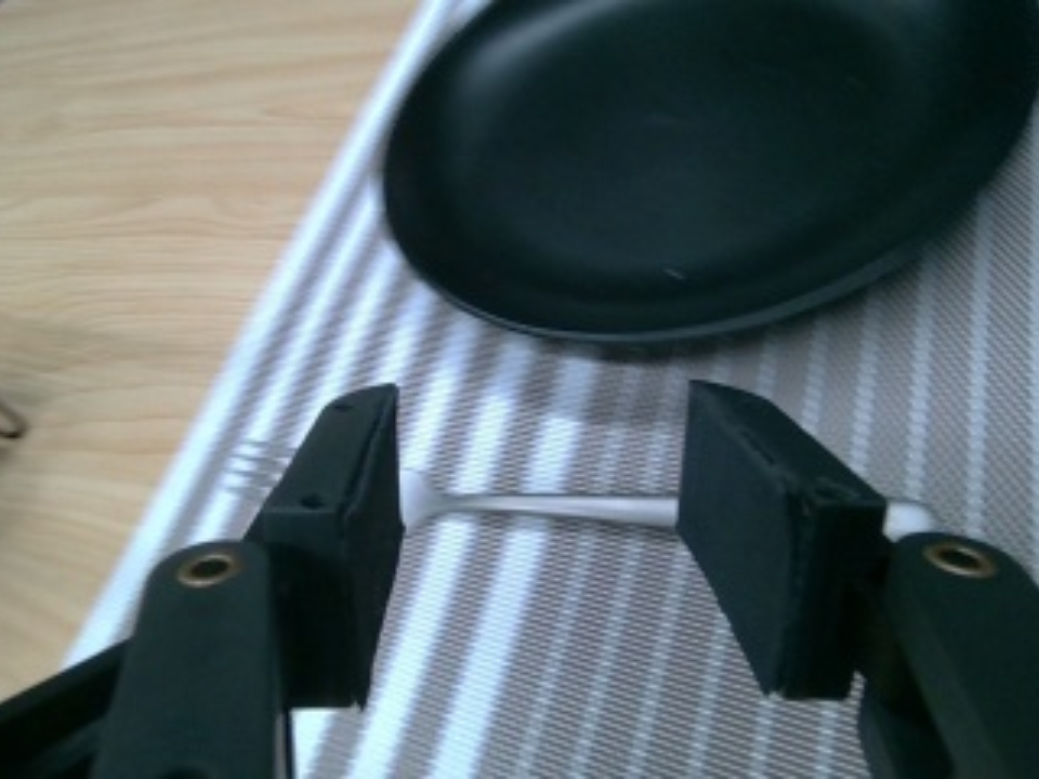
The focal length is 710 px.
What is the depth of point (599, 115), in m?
0.267
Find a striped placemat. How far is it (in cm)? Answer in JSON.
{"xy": [975, 381], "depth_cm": 18.1}
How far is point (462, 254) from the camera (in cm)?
24.2
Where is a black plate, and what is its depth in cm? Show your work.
Pixel: (676, 163)
Edges: (388, 170), (991, 170)
Span in the image = 991 - 388 = 603 px
Actual span ≈ 19.0 cm
Distance = focal length × actual span / span in the image = 710 × 19.0 / 603 = 22.4 cm
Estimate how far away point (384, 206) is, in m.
0.255
